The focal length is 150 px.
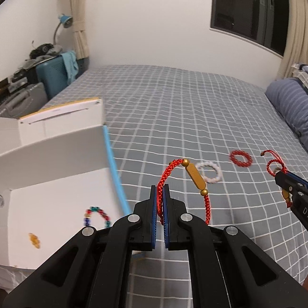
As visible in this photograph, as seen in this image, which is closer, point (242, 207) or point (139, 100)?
point (242, 207)

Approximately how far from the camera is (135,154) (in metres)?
0.37

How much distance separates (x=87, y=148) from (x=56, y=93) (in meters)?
0.80

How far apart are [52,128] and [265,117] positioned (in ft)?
3.37

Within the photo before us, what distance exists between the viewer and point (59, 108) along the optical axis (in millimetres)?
405

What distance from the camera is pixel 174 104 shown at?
2.070ft

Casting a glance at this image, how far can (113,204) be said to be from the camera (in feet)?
0.89

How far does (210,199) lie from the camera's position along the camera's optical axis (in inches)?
11.16

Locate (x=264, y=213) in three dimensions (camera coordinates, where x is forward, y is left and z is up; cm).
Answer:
(24.5, -25.4, -14.0)

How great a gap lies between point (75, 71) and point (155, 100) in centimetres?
72.9

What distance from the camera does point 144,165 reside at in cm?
34.9

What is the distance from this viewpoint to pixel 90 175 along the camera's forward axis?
1.038ft

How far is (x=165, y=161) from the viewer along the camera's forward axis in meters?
0.36

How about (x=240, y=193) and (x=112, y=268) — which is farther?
(x=240, y=193)

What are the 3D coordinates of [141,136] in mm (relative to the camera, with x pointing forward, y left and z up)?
(438, 37, 52)

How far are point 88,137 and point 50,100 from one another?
70.1cm

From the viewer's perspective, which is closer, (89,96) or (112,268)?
(112,268)

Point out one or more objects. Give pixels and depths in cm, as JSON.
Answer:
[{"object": "light blue cloth", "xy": [70, 64], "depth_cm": 76.9}, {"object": "teal suitcase", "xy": [52, 76], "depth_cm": 66.7}]
